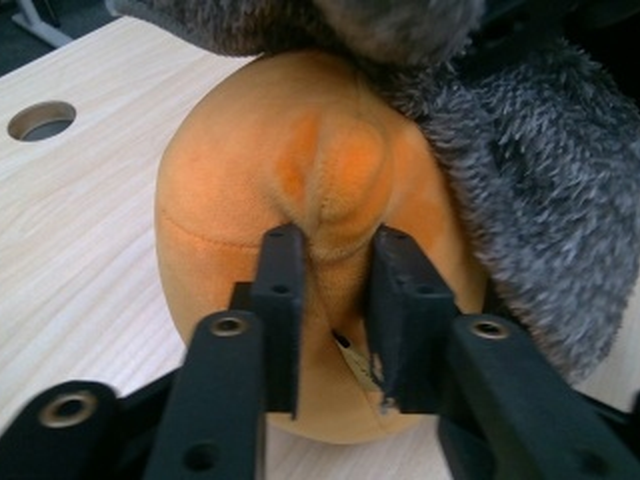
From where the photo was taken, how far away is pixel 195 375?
0.197ft

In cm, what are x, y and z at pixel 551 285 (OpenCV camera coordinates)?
(6.4, 1.3, 12.4)

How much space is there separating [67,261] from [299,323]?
0.211 metres

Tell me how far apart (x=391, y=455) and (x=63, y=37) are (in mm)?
1992

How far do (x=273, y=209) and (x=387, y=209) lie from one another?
2.6cm

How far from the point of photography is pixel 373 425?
5.01 inches

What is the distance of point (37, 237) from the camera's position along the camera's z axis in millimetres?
246

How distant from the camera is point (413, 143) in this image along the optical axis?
0.102 meters

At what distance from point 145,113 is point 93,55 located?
0.363 ft

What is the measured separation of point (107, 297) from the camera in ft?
0.728

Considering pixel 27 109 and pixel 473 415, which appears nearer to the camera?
pixel 473 415

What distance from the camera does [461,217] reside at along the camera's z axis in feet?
0.358

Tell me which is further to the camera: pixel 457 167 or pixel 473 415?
pixel 457 167

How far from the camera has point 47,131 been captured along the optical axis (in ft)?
1.070

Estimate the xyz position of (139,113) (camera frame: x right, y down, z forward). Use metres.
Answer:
(-0.138, -0.097, 0.323)

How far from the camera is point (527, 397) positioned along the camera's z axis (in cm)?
5.9

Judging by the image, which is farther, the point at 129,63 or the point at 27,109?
the point at 129,63

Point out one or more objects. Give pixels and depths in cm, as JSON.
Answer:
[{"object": "orange plush", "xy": [315, 261], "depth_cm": 9.8}]
